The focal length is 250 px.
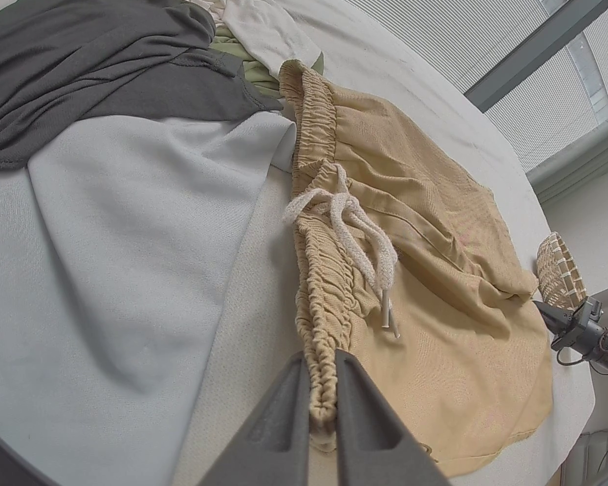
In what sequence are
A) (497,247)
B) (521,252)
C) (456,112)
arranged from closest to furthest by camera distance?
(497,247), (521,252), (456,112)

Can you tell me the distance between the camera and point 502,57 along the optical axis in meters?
0.879

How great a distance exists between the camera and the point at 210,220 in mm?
145

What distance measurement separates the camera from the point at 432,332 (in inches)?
7.96

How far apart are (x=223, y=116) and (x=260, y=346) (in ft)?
0.506

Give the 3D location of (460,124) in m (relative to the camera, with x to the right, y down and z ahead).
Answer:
(0.429, -0.320, 0.573)

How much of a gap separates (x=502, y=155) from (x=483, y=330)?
878 mm

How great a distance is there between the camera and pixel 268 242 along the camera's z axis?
17.4 cm

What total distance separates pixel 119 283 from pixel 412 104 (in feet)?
1.726

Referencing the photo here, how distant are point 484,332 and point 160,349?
0.311 m

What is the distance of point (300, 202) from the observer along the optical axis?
15.2 centimetres

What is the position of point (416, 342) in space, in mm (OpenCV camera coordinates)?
(90, 82, 188)

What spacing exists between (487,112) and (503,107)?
104 mm

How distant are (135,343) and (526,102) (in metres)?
1.730

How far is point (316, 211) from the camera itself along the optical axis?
0.151 metres

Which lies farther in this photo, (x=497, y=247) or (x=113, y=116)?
(x=497, y=247)

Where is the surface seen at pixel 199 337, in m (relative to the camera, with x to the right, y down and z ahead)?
(-0.054, 0.050, 0.124)

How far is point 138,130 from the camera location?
119 mm

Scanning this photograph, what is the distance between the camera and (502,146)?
0.892m

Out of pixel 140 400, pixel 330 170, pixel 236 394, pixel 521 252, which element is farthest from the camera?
pixel 521 252

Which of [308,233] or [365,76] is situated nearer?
[308,233]

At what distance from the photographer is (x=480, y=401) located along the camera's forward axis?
0.655 feet

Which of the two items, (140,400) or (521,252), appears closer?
(140,400)
